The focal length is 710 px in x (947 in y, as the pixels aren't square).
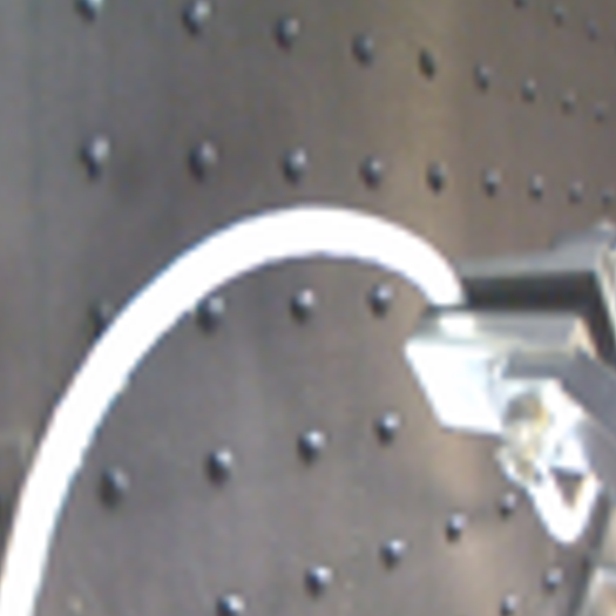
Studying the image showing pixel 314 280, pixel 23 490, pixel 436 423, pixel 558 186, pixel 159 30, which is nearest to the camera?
pixel 23 490

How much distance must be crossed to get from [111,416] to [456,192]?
0.111 metres

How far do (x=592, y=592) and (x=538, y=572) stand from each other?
0.032 metres

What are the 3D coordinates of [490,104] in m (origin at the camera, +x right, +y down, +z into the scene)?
(0.056, -0.047, 0.211)

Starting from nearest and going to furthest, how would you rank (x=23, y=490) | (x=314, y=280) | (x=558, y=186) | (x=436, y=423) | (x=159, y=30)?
(x=23, y=490) → (x=159, y=30) → (x=314, y=280) → (x=436, y=423) → (x=558, y=186)

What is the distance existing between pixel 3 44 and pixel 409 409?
11.8 centimetres

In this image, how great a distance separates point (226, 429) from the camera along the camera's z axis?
15.0cm

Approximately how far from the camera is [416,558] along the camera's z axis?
0.183 metres

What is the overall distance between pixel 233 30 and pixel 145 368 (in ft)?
0.198

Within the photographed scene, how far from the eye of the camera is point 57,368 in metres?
0.128

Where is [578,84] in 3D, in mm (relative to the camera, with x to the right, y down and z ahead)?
(100, -62, 246)

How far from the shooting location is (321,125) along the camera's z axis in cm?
17.0

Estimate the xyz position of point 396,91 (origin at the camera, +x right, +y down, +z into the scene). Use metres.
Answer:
(0.024, -0.043, 0.186)

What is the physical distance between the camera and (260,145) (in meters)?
0.158

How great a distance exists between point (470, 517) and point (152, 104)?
12.3cm

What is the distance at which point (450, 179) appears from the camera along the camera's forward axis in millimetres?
197

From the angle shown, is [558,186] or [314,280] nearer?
[314,280]

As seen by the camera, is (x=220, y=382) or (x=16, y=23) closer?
(x=16, y=23)

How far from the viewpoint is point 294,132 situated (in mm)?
164

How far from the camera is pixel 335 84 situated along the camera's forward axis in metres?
0.173

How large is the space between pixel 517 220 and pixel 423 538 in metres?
0.082

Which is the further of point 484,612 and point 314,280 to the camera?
point 484,612

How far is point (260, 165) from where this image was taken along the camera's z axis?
0.158 m
